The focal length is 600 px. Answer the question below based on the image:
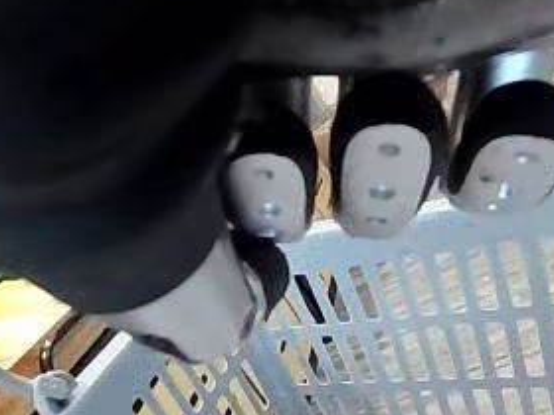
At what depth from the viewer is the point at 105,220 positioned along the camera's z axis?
0.07 m

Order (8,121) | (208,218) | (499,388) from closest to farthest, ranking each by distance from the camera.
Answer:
(8,121)
(208,218)
(499,388)

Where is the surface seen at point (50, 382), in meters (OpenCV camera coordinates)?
(-0.089, 0.069, 0.230)

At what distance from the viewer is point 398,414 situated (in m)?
0.33

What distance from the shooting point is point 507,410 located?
316 millimetres

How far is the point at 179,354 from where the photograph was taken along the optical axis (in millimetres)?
106

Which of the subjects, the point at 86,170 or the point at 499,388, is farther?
the point at 499,388

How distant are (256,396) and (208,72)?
0.29 m

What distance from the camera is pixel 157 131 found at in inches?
2.45

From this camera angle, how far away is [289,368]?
334 mm

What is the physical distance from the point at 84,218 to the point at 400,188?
0.05 metres

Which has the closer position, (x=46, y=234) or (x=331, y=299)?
(x=46, y=234)

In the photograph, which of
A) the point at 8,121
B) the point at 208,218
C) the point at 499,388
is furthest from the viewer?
the point at 499,388

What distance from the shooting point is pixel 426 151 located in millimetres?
85

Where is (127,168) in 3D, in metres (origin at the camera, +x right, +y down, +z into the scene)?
(-0.015, -0.004, 0.062)

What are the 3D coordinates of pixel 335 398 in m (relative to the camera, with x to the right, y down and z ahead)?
(0.034, 0.110, 0.336)

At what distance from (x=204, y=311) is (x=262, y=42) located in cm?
4.2

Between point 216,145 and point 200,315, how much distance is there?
0.101ft

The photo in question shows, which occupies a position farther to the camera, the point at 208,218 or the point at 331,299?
the point at 331,299

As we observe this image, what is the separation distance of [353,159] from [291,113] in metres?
0.01

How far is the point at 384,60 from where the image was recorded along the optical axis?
0.232ft

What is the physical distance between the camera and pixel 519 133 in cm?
8.8

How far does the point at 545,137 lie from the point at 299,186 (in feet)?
0.12
